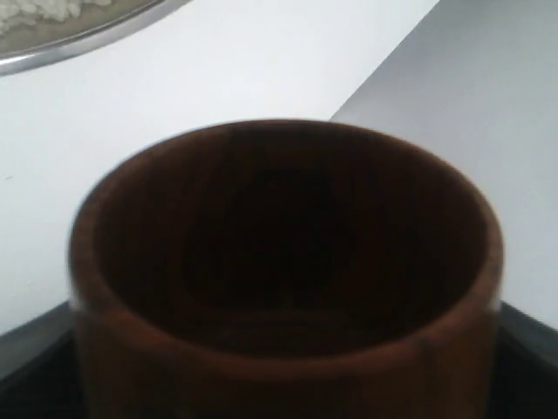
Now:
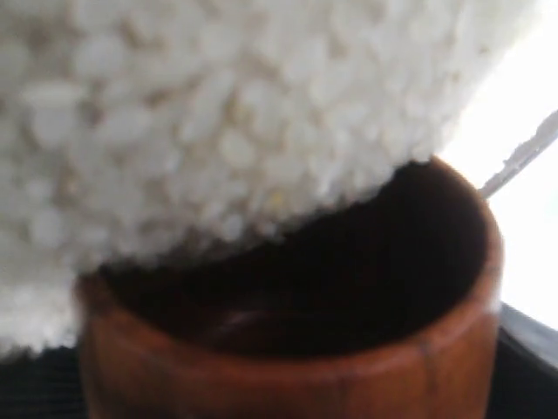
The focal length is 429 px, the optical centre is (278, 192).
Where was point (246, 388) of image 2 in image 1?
moved
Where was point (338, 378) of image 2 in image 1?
moved
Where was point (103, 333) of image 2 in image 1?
on the gripper
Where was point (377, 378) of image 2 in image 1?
moved
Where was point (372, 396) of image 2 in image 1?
moved
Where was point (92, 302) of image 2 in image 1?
on the gripper
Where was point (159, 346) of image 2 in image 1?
on the gripper
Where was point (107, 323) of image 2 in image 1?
on the gripper
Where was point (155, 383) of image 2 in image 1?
on the gripper
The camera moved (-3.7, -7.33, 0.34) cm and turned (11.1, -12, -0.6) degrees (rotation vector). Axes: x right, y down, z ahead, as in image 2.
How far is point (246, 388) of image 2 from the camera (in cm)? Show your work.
In image 1: it moved, so can't triangulate
Estimated depth: about 5.5 cm
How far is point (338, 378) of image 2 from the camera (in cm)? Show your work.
In image 1: it moved, so can't triangulate
Estimated depth: about 5.6 cm
